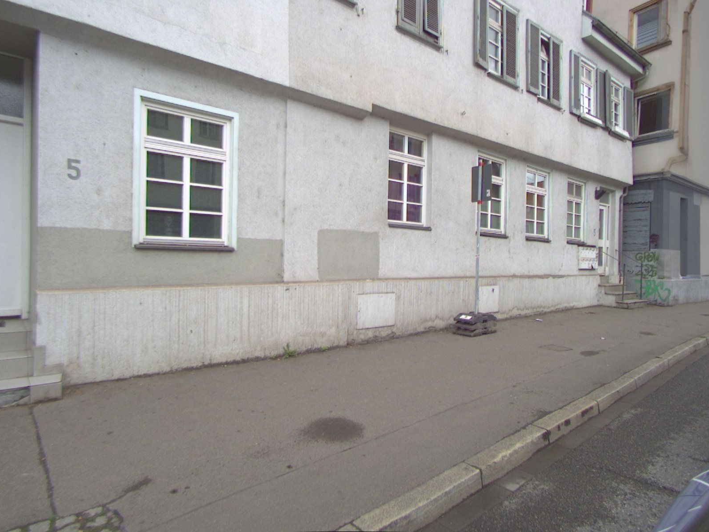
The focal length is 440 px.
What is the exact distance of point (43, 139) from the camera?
4.31 metres

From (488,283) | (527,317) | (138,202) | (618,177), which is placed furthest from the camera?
(618,177)

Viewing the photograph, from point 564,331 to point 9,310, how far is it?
27.6 feet

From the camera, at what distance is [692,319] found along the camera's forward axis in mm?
10083

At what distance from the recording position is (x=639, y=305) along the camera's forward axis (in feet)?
40.4

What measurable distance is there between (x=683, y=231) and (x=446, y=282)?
32.4 ft

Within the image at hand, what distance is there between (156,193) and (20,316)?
1.92m

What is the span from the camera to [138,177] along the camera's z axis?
4.89 meters

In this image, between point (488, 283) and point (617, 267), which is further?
point (617, 267)

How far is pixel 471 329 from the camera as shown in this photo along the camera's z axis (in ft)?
25.4

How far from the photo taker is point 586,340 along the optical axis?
732 cm

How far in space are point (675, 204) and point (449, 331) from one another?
1000 cm

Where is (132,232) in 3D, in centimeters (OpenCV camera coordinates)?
(-245, -36, 483)

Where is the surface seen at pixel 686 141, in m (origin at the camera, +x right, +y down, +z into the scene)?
(10.12, -3.66, 13.42)

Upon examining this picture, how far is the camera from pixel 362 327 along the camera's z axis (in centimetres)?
677

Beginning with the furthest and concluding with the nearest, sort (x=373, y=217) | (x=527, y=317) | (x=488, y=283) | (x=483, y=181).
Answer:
(x=527, y=317)
(x=488, y=283)
(x=483, y=181)
(x=373, y=217)

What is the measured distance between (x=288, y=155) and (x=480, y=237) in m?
4.64

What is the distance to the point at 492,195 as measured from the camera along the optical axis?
312 inches

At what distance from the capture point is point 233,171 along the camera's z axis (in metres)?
5.59

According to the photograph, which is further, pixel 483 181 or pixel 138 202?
pixel 483 181

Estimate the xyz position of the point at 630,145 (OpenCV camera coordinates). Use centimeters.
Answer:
(839, -352, 1337)

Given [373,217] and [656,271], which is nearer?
[373,217]

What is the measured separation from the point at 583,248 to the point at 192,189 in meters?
10.5
